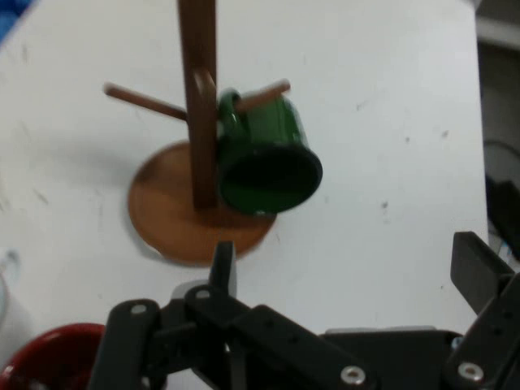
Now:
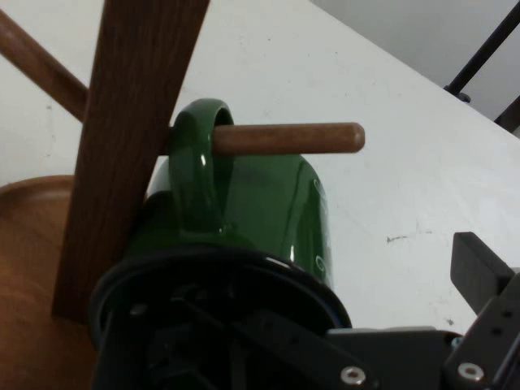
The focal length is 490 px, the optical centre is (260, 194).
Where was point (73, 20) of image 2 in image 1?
[119, 53]
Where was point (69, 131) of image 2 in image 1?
[153, 121]
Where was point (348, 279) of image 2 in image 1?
[337, 141]
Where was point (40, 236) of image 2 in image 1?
[171, 178]
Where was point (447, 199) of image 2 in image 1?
[392, 65]
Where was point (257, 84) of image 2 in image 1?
[242, 41]
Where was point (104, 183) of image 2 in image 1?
[201, 140]
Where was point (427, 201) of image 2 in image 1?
[378, 72]
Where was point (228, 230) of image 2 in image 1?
[255, 139]
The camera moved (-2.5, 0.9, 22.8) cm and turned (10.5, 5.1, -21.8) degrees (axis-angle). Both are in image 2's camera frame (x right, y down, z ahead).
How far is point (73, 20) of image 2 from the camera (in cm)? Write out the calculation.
In image 1: (119, 53)
Lens distortion: small
Without the rotation = (119, 53) rotated by (-10.5, -5.1, 21.8) degrees = (124, 93)
Shift in y = 93 - 20 = 73 px
Pixels from centre = 93 - 194 = -101 px
Depth = (focal length × move down - pixels from centre × move ahead) / shift = (490 × 0.9 - (-101) × 22.8) / 73 = (441 - (-2302.8)) / 73 = 2743.8 / 73 = 37.6 cm
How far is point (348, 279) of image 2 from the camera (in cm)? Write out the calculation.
In image 1: (337, 141)
Lens distortion: small
Without the rotation = (337, 141) rotated by (-10.5, -5.1, 21.8) degrees = (291, 253)
Shift in x = 291 - 348 = -57 px
Pixels from centre = 291 - 260 = 31 px
Depth = (focal length × move right - pixels from centre × move ahead) / shift = (490 × (-2.5) - 31 × 22.8) / (-57) = (-1225 - 706.8) / (-57) = -1931.8 / (-57) = 33.9 cm
